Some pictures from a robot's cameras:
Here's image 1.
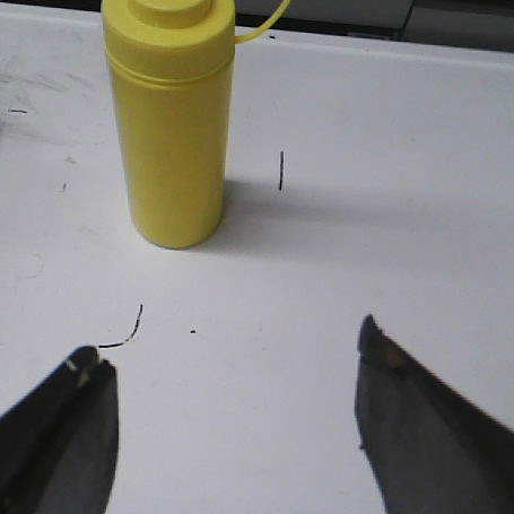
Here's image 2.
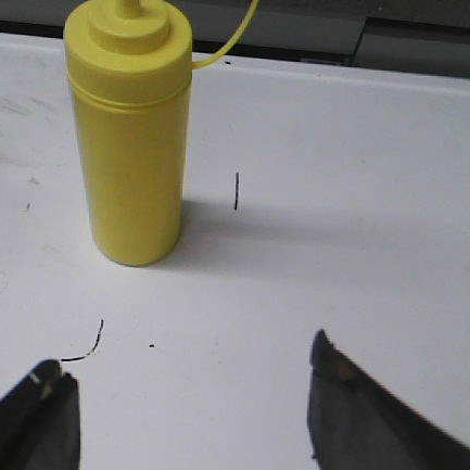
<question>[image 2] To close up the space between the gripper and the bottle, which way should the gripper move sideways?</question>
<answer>left</answer>
